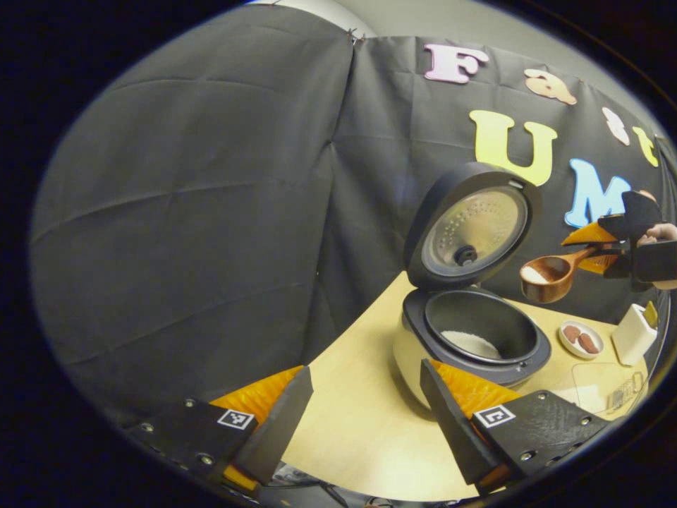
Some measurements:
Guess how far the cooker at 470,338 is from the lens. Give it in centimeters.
39.0 centimetres

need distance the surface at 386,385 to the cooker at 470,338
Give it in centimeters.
21.2 centimetres

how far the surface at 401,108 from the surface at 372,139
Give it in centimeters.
20.5 centimetres

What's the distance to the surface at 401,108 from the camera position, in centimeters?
71.4 centimetres

